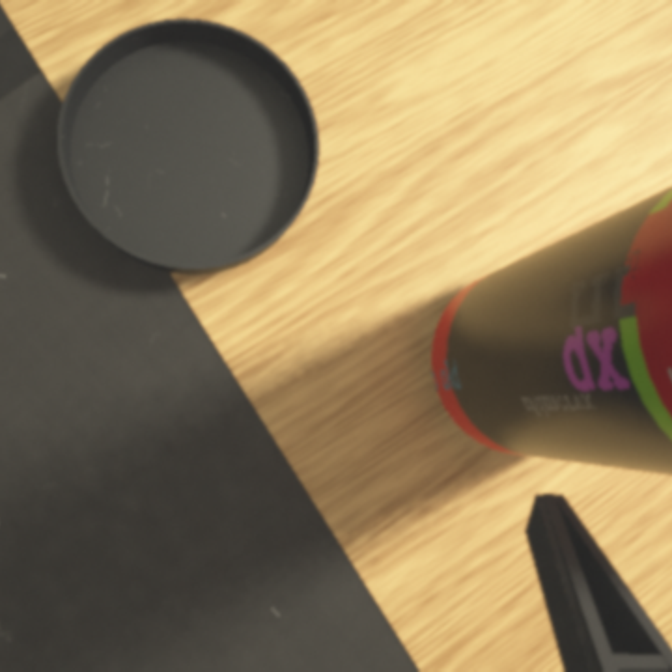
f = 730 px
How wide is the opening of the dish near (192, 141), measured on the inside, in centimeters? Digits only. 6.7
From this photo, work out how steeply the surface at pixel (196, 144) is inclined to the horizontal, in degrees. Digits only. 0
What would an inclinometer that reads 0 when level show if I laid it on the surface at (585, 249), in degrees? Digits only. 90
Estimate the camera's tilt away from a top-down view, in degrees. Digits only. 12
